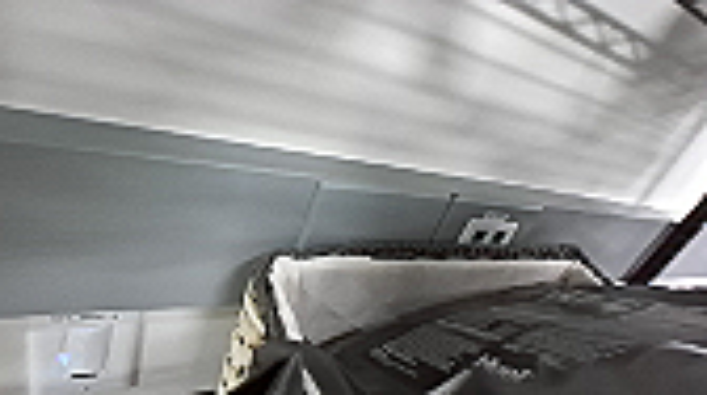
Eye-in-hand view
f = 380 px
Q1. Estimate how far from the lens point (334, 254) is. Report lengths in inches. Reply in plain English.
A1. Point (334, 254) appears at a camera distance of 11.4 inches.

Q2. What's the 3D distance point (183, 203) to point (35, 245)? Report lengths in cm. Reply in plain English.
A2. The distance from point (183, 203) to point (35, 245) is 8.3 centimeters.

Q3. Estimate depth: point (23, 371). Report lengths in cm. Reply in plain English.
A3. The depth of point (23, 371) is 30.9 centimeters.

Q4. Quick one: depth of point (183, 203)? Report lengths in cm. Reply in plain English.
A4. Point (183, 203) appears at a camera distance of 23.9 centimeters.

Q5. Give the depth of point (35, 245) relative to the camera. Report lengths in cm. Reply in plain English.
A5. Point (35, 245) has a depth from the camera of 21.7 centimeters.

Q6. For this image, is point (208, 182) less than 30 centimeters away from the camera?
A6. Yes.

